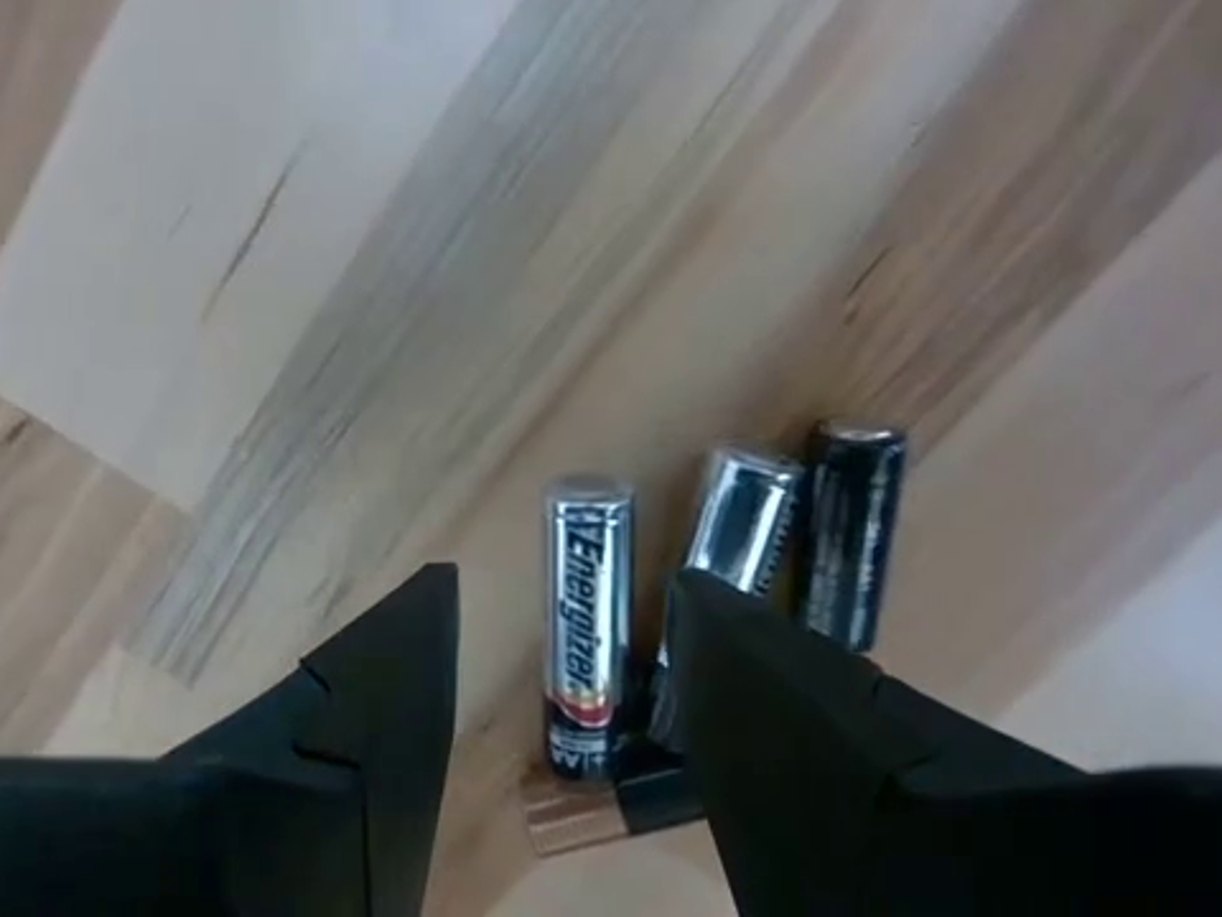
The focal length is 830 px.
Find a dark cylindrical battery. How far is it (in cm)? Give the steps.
Position in the image: (854, 449)
Endpoints: (806, 531), (889, 540)
Apparent size = √((889 − 806)² + (540 − 531)²) = 83 px
True size ≈ 1.2 cm
Distance = focal length × true size / apparent size = 830 × 1.2 / 83 = 12.0 cm
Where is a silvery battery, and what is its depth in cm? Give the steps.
Position in the image: (589, 497)
Endpoints: (549, 626), (628, 627)
Apparent size = √((628 − 549)² + (627 − 626)²) = 79 px
True size ≈ 1.3 cm
Distance = focal length × true size / apparent size = 830 × 1.3 / 79 = 13.7 cm
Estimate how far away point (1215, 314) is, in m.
0.119
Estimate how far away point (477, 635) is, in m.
0.143
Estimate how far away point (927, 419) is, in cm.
12.6
